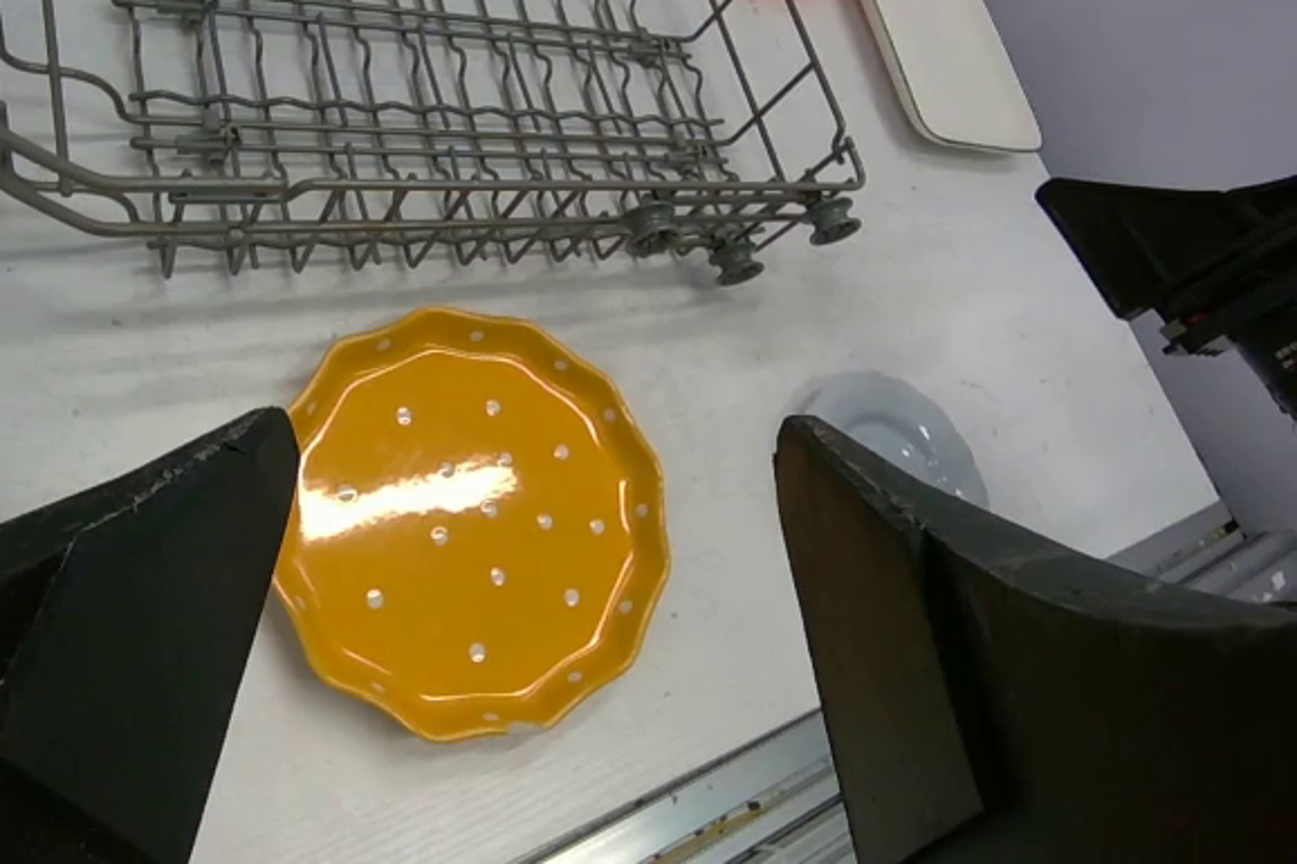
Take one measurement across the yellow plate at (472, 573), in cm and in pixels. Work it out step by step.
Actual span ~ 19.2 cm
Opposite edges: (458, 737), (494, 316)
Apparent span = sqrt((494 - 458)**2 + (737 - 316)**2) = 423 px
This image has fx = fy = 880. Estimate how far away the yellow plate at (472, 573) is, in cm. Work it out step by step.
Distance = focal length * actual span / apparent span = 880 * 19.2 / 423 = 39.9 cm
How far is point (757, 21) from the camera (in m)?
0.673
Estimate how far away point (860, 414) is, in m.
0.542
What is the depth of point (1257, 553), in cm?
68.9
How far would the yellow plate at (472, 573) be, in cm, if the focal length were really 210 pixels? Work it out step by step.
Distance = focal length * actual span / apparent span = 210 * 19.2 / 423 = 9.5 cm
